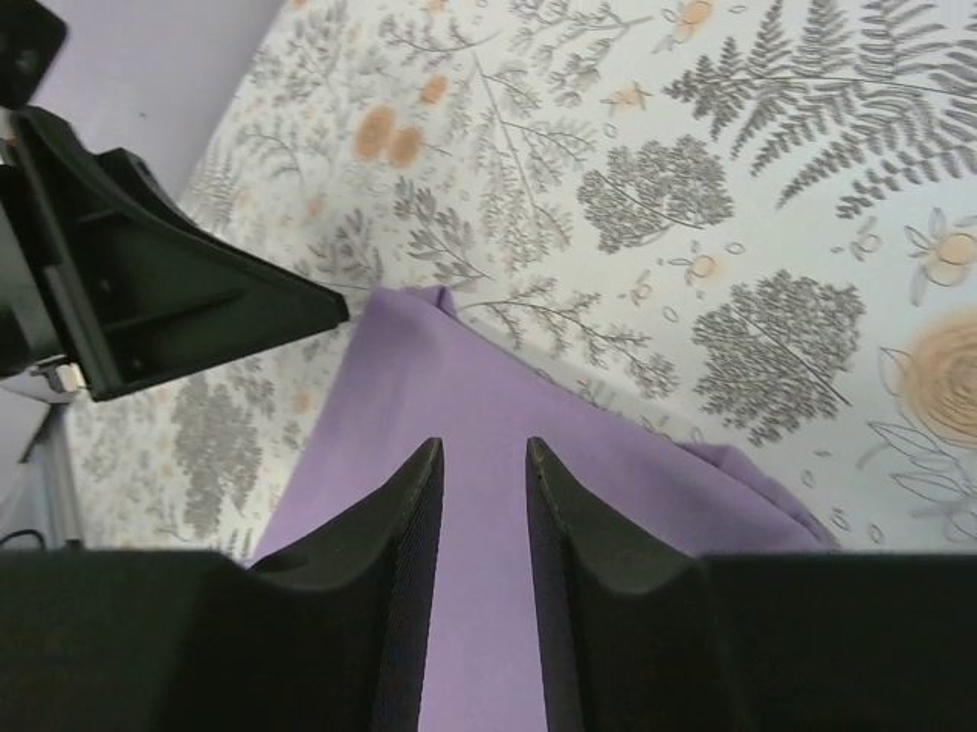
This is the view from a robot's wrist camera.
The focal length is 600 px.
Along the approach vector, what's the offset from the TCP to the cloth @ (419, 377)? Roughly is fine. 11 cm.
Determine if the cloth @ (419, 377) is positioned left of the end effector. Yes.
